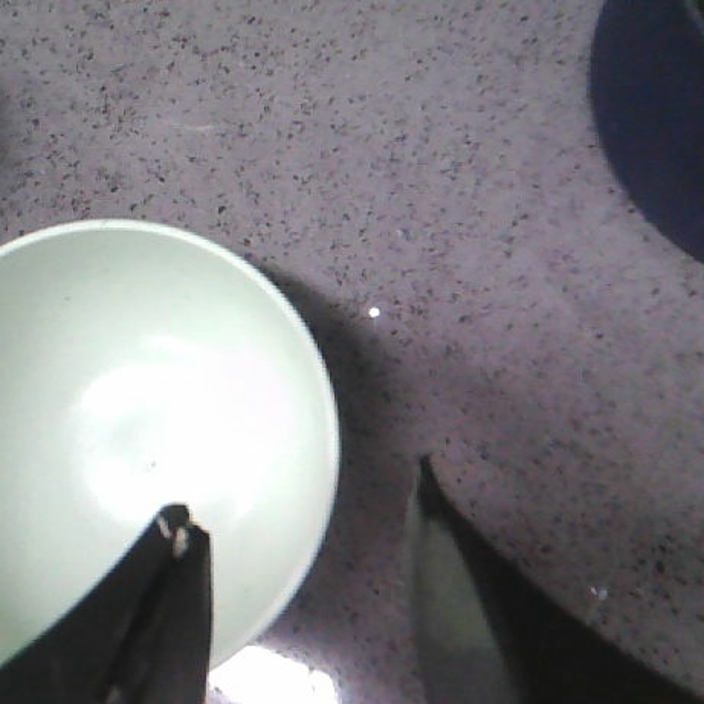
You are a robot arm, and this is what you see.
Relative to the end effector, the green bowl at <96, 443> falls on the left.
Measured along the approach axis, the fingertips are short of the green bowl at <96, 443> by 12.7 cm.
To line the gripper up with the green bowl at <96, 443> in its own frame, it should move 6.7 cm left and 4.7 cm down.
